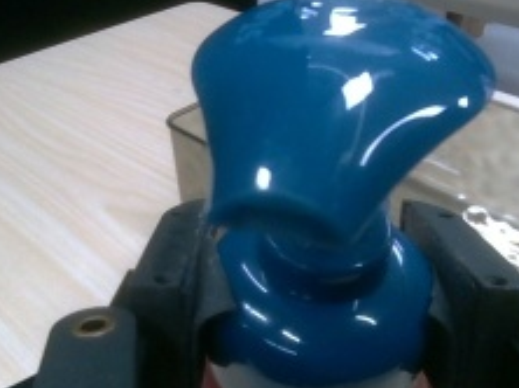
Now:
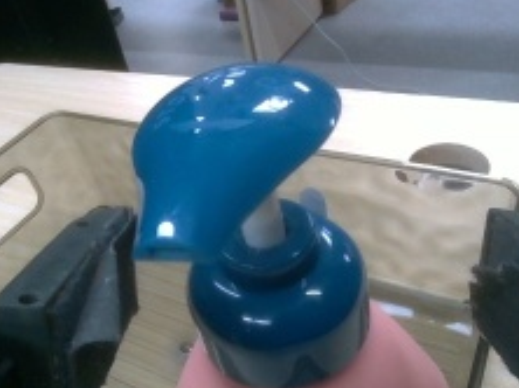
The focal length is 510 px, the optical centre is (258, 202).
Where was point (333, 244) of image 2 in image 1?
on the gripper
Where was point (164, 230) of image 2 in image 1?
moved
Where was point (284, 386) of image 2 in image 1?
moved
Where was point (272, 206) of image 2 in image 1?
moved
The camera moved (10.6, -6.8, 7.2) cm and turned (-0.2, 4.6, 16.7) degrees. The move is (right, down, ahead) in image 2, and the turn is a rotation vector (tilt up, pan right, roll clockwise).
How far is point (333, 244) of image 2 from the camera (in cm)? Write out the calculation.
In image 1: it moves with the camera, so can't triangulate
Estimated depth ≈ 9.2 cm
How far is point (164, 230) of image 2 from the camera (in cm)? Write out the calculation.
In image 1: it moved, so can't triangulate
Estimated depth ≈ 5.0 cm
